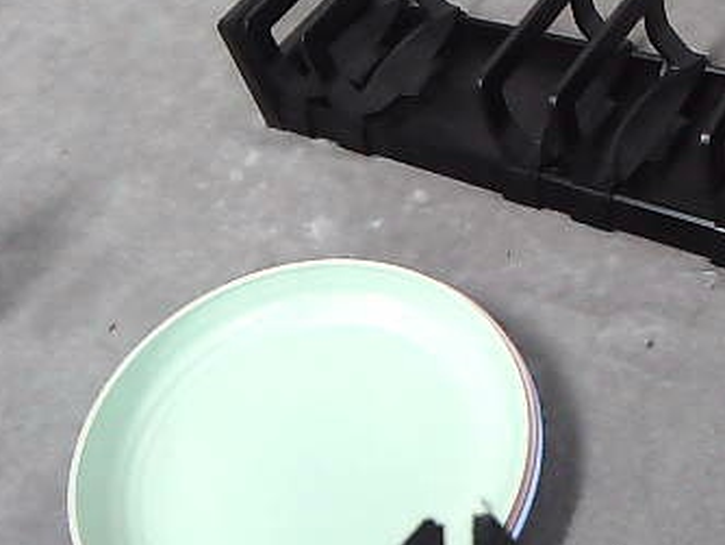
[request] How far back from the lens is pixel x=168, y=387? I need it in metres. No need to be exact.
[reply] ~0.49 metres
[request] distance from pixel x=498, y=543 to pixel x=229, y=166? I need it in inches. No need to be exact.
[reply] ~21 inches
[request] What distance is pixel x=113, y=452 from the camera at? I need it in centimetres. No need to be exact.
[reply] ~47 centimetres
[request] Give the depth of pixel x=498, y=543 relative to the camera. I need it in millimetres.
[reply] ~111 millimetres
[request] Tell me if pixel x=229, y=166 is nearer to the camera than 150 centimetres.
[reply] yes
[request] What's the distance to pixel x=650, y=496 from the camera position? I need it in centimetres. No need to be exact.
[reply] ~40 centimetres
